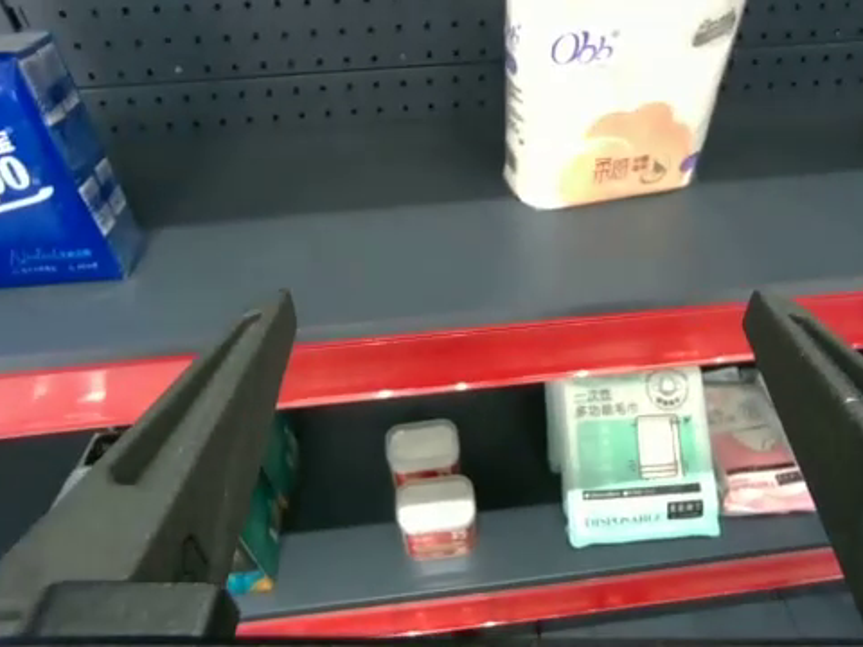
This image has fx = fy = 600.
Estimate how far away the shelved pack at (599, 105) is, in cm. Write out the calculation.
Actual size ≈ 15.0 cm
Edges: (506, 105), (714, 105)
Size in pixels = 714 - 506 = 208 px
Distance = focal length × actual size / size in pixels = 600 × 15.0 / 208 = 43.3 cm
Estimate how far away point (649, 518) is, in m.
0.685
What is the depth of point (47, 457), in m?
0.760
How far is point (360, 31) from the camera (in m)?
0.532
